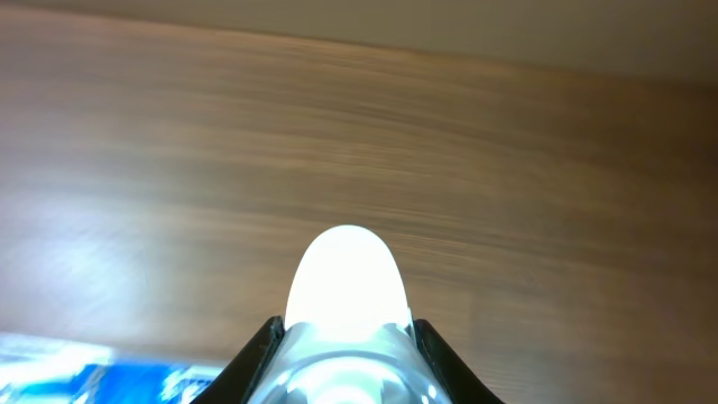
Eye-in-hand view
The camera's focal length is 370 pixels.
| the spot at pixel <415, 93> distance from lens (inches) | 16.9 |
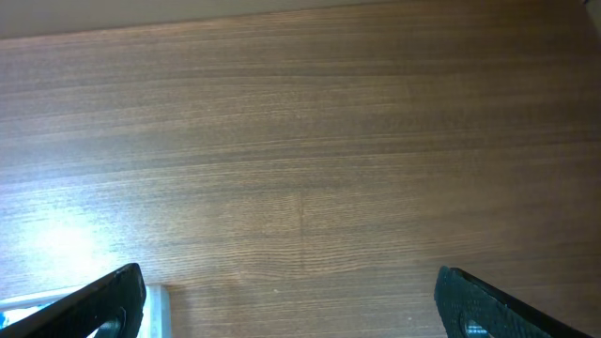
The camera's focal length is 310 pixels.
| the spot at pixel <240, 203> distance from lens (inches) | 15.0 |
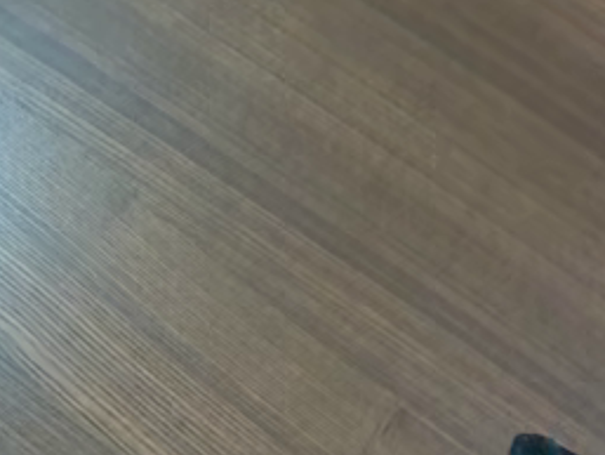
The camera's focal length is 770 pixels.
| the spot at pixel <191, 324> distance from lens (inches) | 14.7 |
